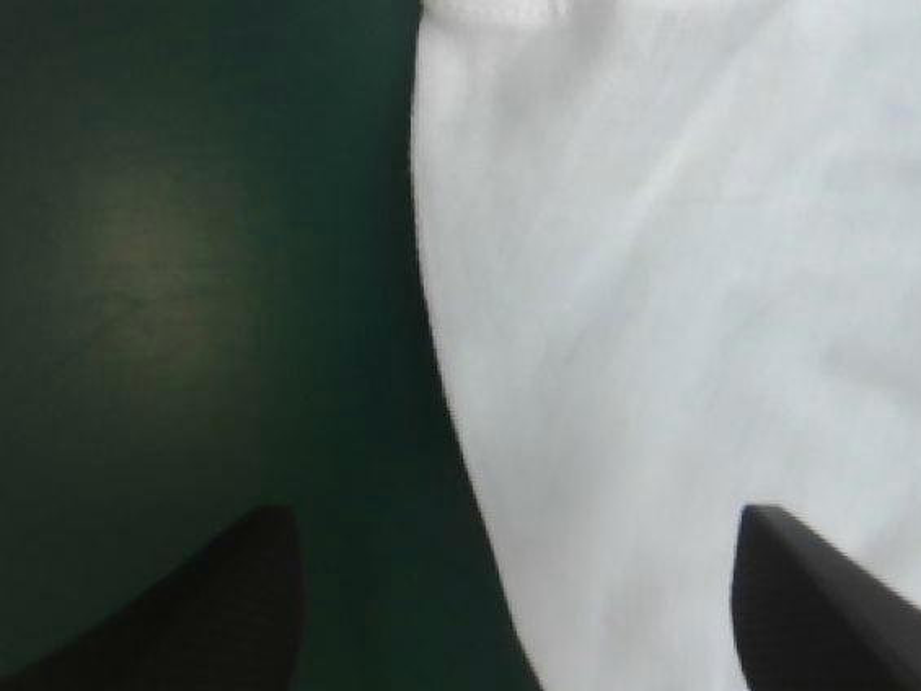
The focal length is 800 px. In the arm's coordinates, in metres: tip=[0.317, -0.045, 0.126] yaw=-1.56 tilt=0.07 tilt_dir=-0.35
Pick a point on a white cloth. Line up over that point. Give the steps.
White cloth: pixel (734, 232)
Spot straight below the gripper: (514, 430)
Gap right in the image ≈ 0.043 m
Gap up in the image ≈ 0.041 m
Image right, in the arm's axes = (cos(yaw), sin(yaw)) = (cos(-1.56), sin(-1.56)) = (0.011, -1.000)
Image up, in the arm's axes = (-sin(yaw), cos(yaw)) = (1.000, 0.011)
Move = gap right × image right + gap up × image up = 0.043 × (0.011, -1.000) + 0.041 × (1.000, 0.011) = (0.041, -0.043) m
Target = tip + move = (0.317, -0.045) + (0.041, -0.043) = (0.358, -0.088) m
Length of the move = √(0.041² + (-0.043)²) = 0.059 m
Lined up before moving (within 0.02 m)? 0.059 ≥ 0.02, so no
